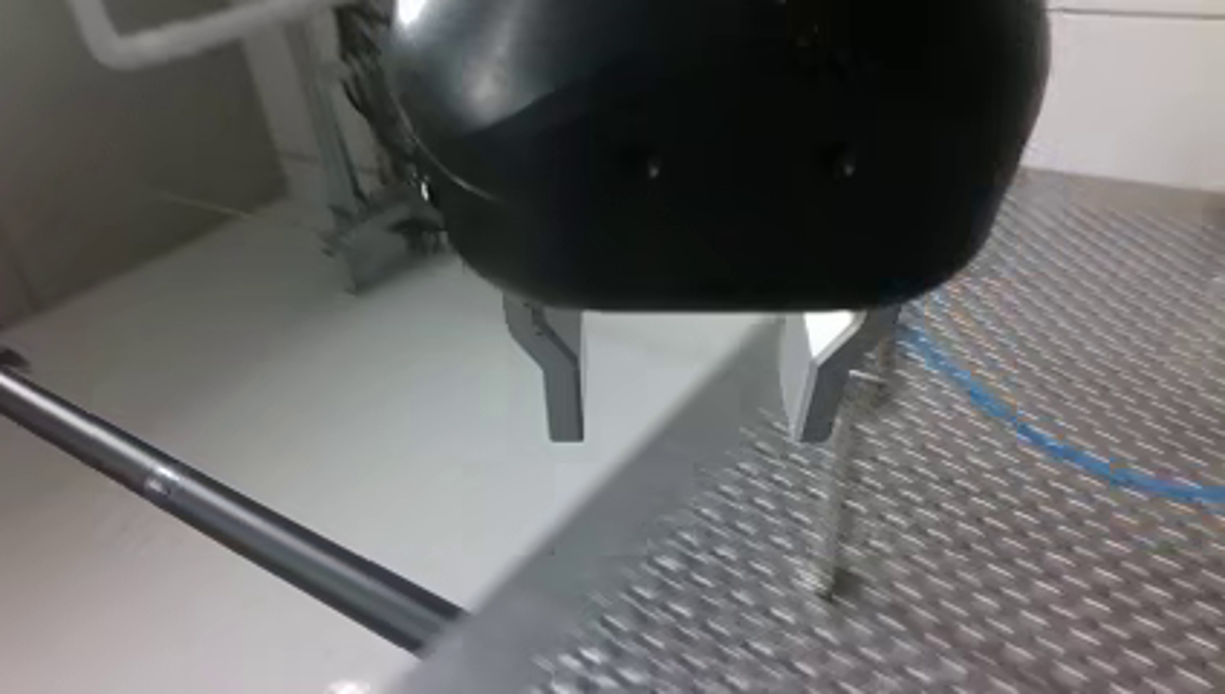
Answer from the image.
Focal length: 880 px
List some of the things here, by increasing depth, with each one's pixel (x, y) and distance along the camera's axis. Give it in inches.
black metal pole: [405, 614], 17.4 in
white metal pipe: [157, 44], 88.3 in

